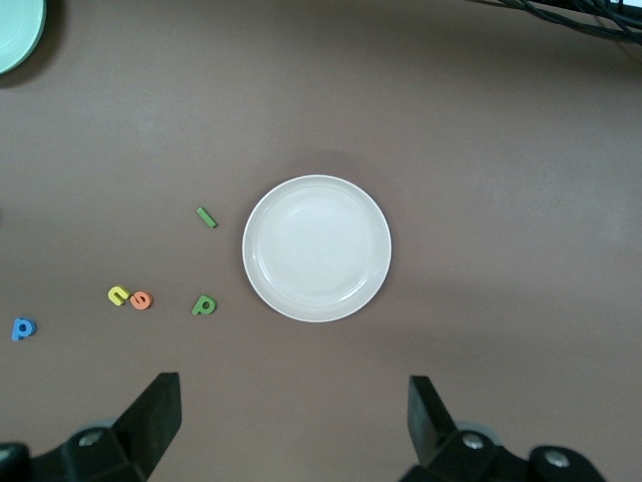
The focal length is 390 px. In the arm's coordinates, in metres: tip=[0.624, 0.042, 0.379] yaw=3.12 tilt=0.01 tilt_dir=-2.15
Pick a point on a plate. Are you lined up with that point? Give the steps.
Plate: pixel (317, 245)
Spot straight below the gripper: (311, 257)
Offset right in the image ≈ 0.009 m
Offset up in the image ≈ 0.016 m
Image right, in the arm's axes = (cos(yaw), sin(yaw)) = (cos(3.12), sin(3.12)) = (-1.000, 0.022)
Image up, in the arm's axes = (-sin(yaw), cos(yaw)) = (-0.022, -1.000)
Move = offset right · image right + offset up · image up = 0.009 · (-1.000, 0.022) + 0.016 · (-0.022, -1.000) = (-0.009, -0.016) m
Target = tip + move = (0.624, 0.042) + (-0.009, -0.016) = (0.615, 0.026) m
Distance to move = √((-0.009)² + (-0.016)²) = 0.018 m
Lined up (within 0.02 m)? 0.018 < 0.02, so yes
